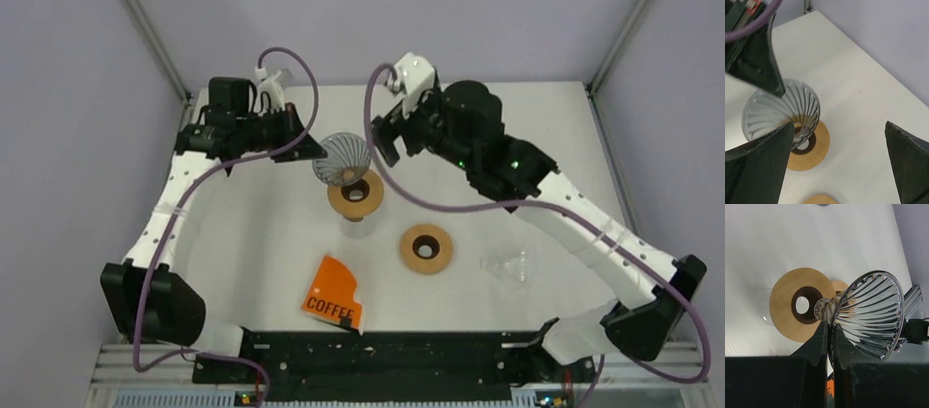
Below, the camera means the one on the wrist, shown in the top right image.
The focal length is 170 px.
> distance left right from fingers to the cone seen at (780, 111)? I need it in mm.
left: 97
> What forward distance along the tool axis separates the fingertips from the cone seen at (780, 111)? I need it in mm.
79
